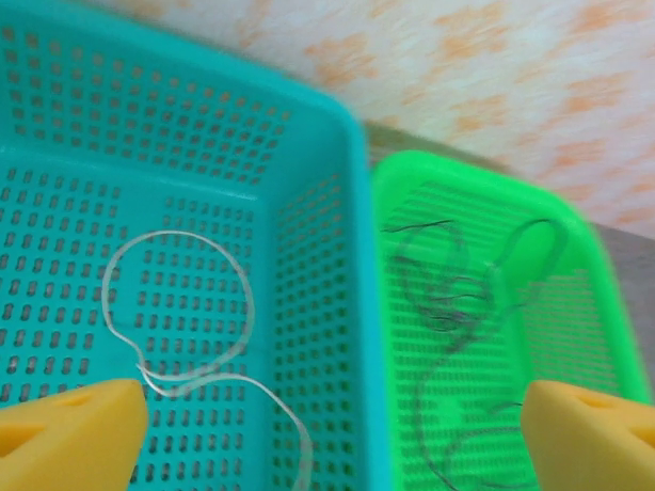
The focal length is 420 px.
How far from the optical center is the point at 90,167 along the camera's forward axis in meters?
0.296

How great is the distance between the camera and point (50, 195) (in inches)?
11.00

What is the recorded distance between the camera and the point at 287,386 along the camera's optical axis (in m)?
0.279

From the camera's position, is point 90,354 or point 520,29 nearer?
point 90,354

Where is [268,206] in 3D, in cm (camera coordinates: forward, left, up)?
(34.7, 4.9, 3.2)

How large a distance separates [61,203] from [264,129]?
0.478 feet

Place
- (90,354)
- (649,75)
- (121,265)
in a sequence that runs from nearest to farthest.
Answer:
(90,354), (121,265), (649,75)

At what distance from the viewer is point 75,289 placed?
26.6 centimetres

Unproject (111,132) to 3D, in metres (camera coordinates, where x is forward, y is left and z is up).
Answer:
(0.283, 0.147, 0.076)

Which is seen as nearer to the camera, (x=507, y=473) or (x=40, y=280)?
(x=40, y=280)

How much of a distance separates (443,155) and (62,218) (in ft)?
1.130

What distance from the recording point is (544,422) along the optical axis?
0.085 metres

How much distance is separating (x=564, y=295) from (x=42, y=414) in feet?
1.397

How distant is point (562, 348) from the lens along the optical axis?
0.388m

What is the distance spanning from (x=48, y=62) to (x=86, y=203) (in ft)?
0.303

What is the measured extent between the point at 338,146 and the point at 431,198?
105 mm

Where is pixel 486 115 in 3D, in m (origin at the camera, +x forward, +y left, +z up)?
(0.381, -0.146, 0.119)

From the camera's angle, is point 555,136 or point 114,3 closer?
point 114,3

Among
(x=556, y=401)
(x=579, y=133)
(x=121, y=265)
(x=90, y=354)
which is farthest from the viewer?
(x=579, y=133)

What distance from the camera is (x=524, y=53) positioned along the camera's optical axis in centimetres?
31.7

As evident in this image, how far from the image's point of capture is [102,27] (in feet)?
0.752

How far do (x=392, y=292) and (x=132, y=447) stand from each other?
303 millimetres

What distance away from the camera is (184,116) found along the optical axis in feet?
0.919
